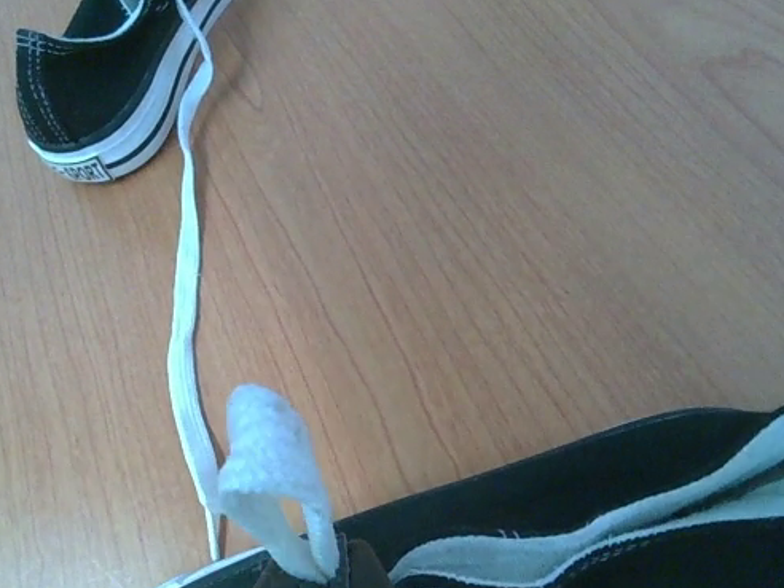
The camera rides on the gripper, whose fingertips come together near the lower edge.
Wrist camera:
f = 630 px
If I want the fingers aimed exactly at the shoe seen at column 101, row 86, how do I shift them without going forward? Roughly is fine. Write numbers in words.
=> left ten centimetres, up six centimetres
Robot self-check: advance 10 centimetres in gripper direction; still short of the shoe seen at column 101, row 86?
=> yep
